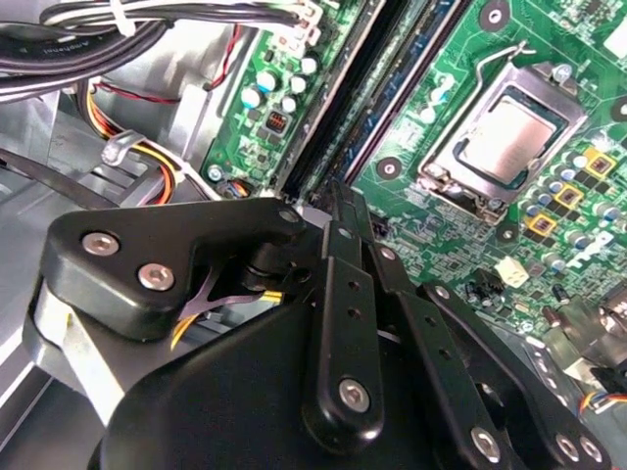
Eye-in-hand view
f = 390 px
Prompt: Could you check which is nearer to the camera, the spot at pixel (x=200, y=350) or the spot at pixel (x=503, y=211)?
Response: When the spot at pixel (x=200, y=350) and the spot at pixel (x=503, y=211) are compared by distance to the camera, the closer is the spot at pixel (x=200, y=350).

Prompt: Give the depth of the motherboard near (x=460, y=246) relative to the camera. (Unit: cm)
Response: The motherboard near (x=460, y=246) is at a depth of 21.1 centimeters.

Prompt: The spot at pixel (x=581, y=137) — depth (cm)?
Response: The spot at pixel (x=581, y=137) appears at a camera distance of 17.6 centimeters.

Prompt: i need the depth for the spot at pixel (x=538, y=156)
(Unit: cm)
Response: The spot at pixel (x=538, y=156) lies at roughly 17.8 centimeters from the camera.

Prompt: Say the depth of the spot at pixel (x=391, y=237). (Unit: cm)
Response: Looking through the camera, the spot at pixel (x=391, y=237) is about 21.0 centimeters away.

